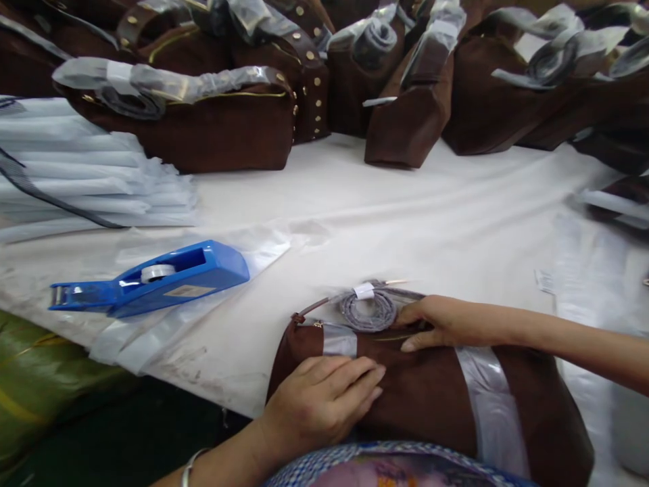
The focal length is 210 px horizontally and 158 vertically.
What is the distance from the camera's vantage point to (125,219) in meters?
0.369

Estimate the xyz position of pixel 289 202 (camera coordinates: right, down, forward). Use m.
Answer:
(-0.074, -0.115, 0.439)

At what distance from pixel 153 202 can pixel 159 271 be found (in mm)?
187

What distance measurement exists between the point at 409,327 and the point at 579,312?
295 millimetres

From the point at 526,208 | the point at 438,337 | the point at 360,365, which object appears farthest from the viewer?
the point at 526,208

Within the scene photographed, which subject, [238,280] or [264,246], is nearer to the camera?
[238,280]

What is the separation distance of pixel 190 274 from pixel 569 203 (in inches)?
28.67

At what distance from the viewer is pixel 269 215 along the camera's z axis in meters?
0.409

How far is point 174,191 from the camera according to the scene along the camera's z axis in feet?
1.278

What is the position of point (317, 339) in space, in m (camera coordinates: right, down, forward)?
(-0.009, 0.162, 0.266)

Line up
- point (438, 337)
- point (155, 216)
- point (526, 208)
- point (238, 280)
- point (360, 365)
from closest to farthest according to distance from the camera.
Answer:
point (360, 365)
point (438, 337)
point (238, 280)
point (155, 216)
point (526, 208)

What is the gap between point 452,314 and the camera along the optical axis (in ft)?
0.776

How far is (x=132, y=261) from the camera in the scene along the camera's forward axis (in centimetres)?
36.4

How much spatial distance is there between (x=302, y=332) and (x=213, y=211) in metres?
0.333

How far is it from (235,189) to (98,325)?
383 mm

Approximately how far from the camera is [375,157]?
45.4 centimetres

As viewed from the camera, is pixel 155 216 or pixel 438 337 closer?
pixel 438 337

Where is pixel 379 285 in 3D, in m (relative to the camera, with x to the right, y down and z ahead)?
(0.082, 0.082, 0.315)

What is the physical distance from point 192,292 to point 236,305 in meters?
0.069

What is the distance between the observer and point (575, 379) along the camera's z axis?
298 mm

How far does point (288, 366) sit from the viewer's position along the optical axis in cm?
25.3

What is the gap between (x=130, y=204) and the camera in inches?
13.37

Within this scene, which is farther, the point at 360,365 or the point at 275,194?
the point at 275,194
